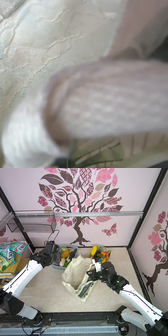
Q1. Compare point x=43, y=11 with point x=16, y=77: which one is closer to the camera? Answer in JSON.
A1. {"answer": "point x=43, y=11"}

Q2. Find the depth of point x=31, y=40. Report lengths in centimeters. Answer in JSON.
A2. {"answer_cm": 20.3}

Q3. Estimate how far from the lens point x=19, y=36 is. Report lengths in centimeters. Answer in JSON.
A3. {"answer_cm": 19.7}

